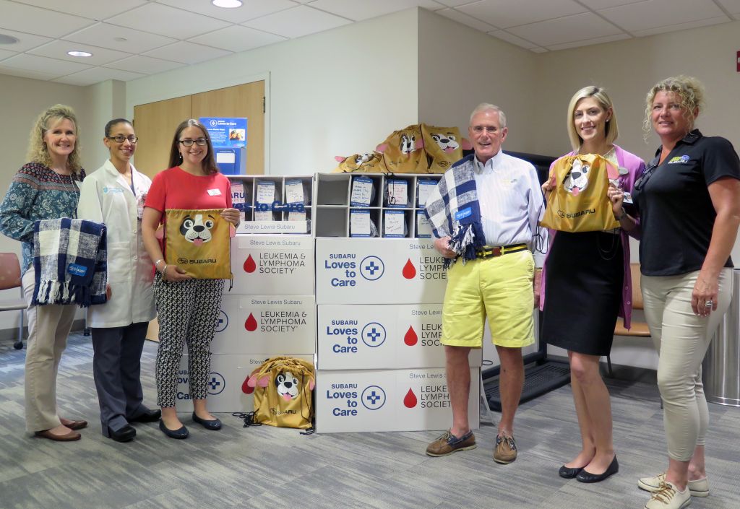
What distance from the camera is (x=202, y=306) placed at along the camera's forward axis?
10.1ft

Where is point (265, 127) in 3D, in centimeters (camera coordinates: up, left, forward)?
(103, 85, 507)

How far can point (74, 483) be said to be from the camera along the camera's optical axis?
2541 millimetres

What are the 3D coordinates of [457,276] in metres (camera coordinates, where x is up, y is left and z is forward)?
(-0.10, -0.40, 2.85)

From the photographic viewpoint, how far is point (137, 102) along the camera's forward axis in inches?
245

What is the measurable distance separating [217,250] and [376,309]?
84cm

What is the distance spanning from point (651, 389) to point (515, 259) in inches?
78.1

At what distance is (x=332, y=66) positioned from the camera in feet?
15.0

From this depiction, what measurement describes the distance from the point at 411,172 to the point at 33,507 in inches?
93.1

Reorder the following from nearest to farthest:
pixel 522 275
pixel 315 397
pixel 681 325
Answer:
pixel 681 325, pixel 522 275, pixel 315 397

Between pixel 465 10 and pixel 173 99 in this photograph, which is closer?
pixel 465 10

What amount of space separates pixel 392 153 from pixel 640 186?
5.73 feet

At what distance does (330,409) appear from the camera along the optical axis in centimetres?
317

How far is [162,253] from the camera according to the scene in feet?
9.70

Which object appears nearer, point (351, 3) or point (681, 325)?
point (681, 325)

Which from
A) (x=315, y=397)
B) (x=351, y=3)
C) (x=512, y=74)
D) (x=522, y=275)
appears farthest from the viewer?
(x=512, y=74)

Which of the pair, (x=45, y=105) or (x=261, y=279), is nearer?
(x=261, y=279)

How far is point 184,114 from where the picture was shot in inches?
225

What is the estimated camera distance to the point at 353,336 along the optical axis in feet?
10.4

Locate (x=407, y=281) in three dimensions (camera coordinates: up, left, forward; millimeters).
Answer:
(-140, -193, 3193)

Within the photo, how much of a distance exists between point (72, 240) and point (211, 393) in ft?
3.65

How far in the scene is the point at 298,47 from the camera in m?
4.78

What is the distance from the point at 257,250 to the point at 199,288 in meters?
0.46
